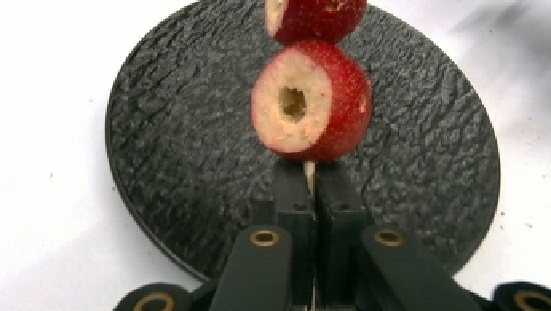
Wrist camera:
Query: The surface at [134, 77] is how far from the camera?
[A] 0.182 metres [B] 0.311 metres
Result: [A]
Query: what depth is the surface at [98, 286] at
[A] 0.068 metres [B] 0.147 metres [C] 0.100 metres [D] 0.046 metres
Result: [B]
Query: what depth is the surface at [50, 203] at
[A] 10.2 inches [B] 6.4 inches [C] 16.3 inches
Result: [B]
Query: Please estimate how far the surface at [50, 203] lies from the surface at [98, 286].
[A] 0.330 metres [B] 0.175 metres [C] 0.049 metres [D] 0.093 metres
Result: [C]
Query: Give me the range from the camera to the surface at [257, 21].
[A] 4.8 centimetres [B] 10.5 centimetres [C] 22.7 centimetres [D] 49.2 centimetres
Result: [C]
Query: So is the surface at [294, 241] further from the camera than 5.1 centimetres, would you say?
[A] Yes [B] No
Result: [A]
